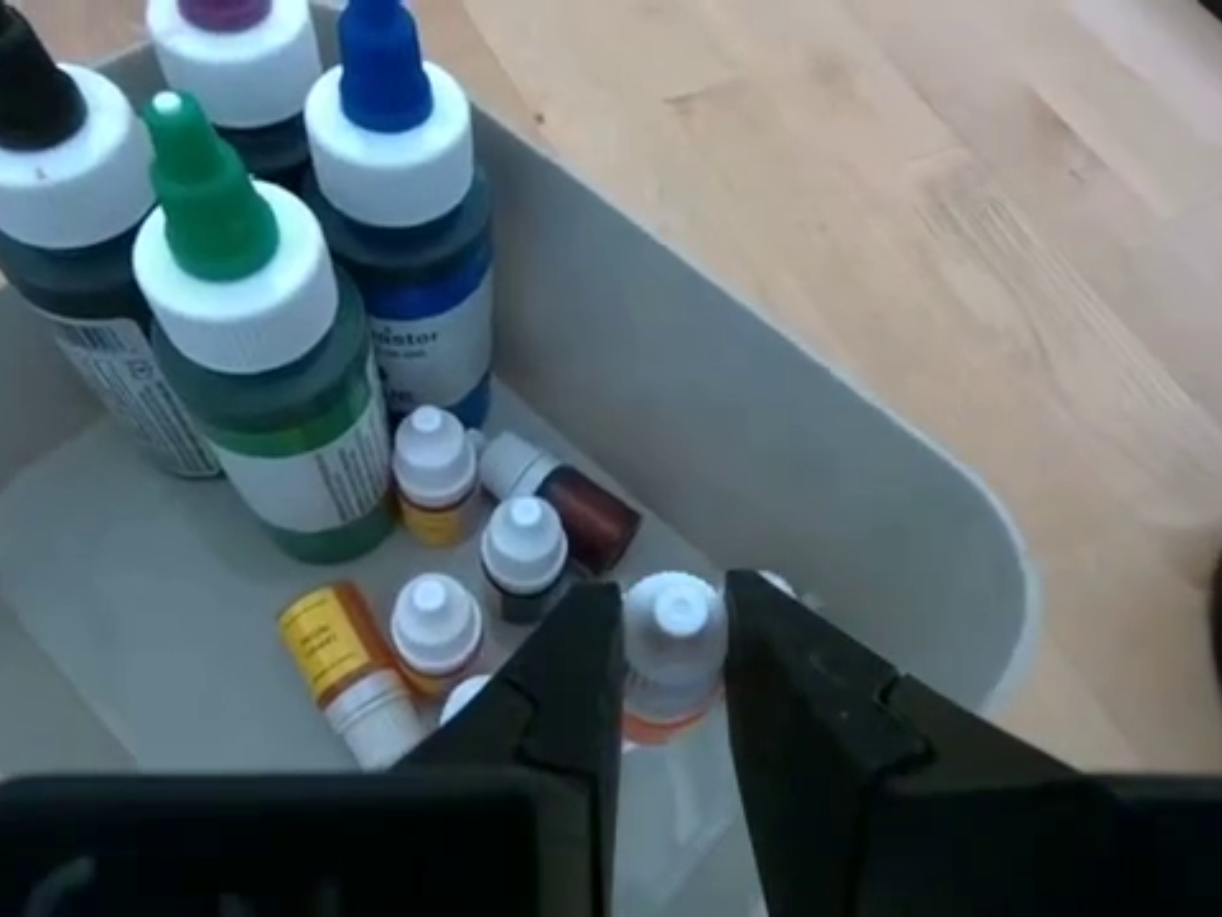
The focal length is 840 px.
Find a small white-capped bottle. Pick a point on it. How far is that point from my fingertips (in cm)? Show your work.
Where the fingertips would meet: at (671, 599), depth ≈ 10.9 cm
Small white-capped bottle: at (436, 627), depth ≈ 15.3 cm
Forward = object depth - fingertip depth = 15.3 - 10.9 = 4.4 cm
Right of the fingertips ≈ -3.9 cm
Down from the fingertips ≈ 1.3 cm
Total distance = √(forward² + right² + down²) = √(4.4² + (-3.9)² + 1.3²) = 6.0 cm
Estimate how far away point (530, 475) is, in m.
0.191
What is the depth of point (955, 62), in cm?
32.1
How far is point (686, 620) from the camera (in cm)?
9.6
